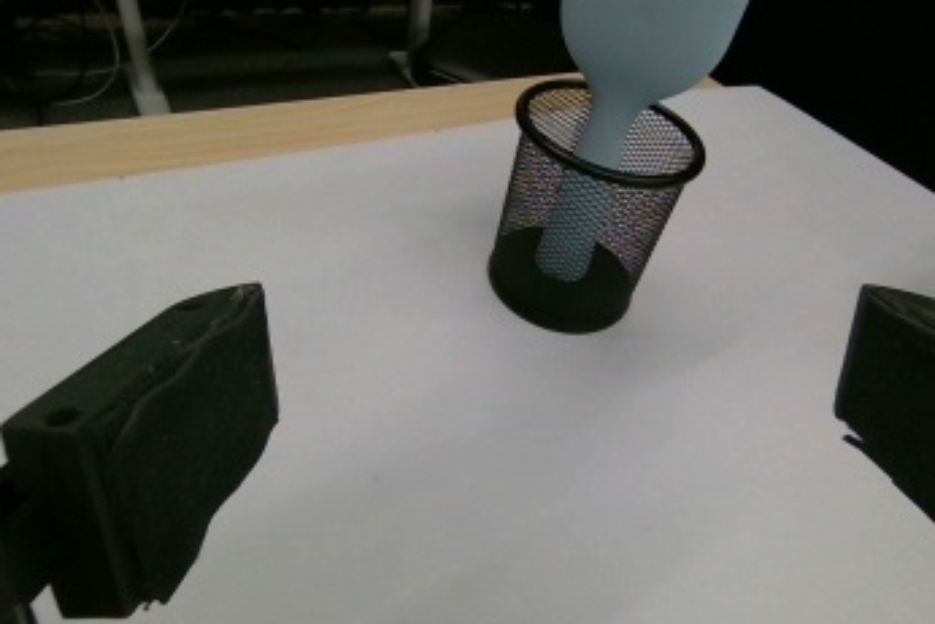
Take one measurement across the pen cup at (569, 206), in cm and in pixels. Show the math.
Physical span ≈ 7.5 cm
Endpoints: (508, 188), (661, 234)
Apparent span = √((661 − 508)² + (234 − 188)²) = 160 px
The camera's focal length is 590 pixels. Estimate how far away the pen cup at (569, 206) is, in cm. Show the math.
Distance = focal length × physical span / apparent span = 590 × 7.5 / 160 = 27.7 cm
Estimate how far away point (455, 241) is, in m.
0.344
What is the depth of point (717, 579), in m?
0.231
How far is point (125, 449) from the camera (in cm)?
5.9
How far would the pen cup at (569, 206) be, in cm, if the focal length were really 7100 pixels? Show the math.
Distance = focal length × physical span / apparent span = 7100 × 7.5 / 160 = 332.8 cm
